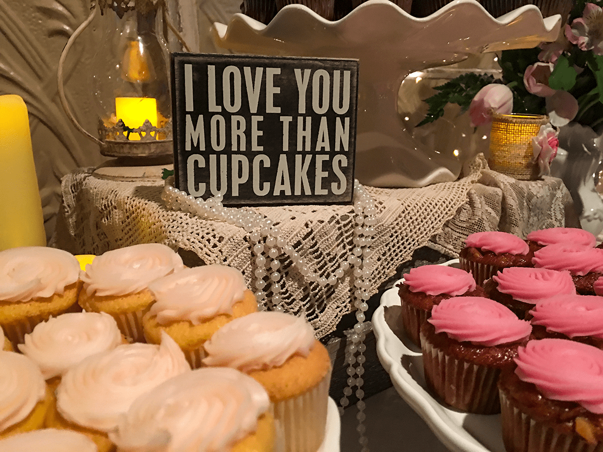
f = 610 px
The cupcake with white frosting at pixel <197, 306> lies at roughly 35.1 cm from the camera.
The range from the camera to the pink rose frosting swirl at pixel <115, 380> is 29.7 cm.
Relative to the camera, the cupcake with pink frosting at pixel <470, 350> sits at a depth of 39.8 cm.
Looking at the spot at <445, 356> and the gold glitter votive holder at pixel <515, 144>, the camera sits closer to the spot at <445, 356>.
In this image, the depth of the spot at <554, 283> is roughly 43.5 cm.
